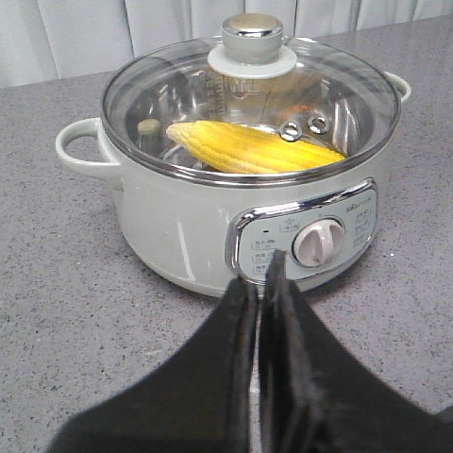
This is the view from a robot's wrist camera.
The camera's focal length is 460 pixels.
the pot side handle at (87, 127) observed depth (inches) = 14
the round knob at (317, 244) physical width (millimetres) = 38
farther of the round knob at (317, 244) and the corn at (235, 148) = corn
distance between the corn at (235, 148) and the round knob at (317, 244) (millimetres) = 133
